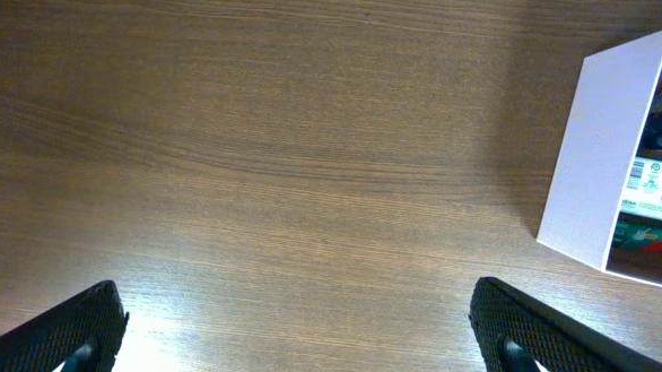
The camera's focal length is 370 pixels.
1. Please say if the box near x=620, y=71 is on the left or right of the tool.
Right.
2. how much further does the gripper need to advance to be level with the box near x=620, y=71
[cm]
24.0 centimetres.
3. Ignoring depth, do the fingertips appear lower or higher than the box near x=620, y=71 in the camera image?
Lower.
